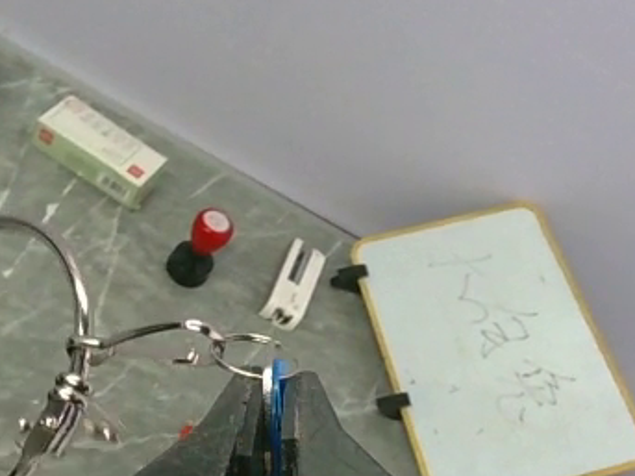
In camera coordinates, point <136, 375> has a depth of 588 mm.
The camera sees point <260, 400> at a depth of 119 mm.
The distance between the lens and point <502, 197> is 790 mm.
